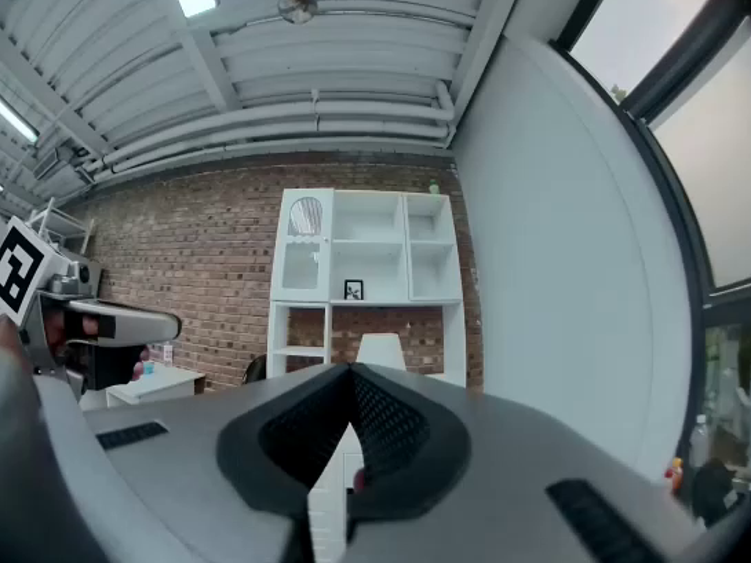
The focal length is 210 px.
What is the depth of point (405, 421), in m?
0.064
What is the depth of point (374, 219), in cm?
139.5
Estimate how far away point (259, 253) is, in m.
1.394
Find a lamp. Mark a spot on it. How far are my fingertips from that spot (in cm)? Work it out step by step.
Where the fingertips would meet: pixel (340, 364), depth ≈ 10.7 cm
Lamp: pixel (378, 350), depth ≈ 77.4 cm
Forward = object depth - fingertip depth = 77.4 - 10.7 = 66.7 cm
Right of the fingertips ≈ 10.2 cm
Down from the fingertips ≈ 27.5 cm
Distance = √(forward² + right² + down²) = √(66.7² + 10.2² + 27.5²) = 72.9 cm
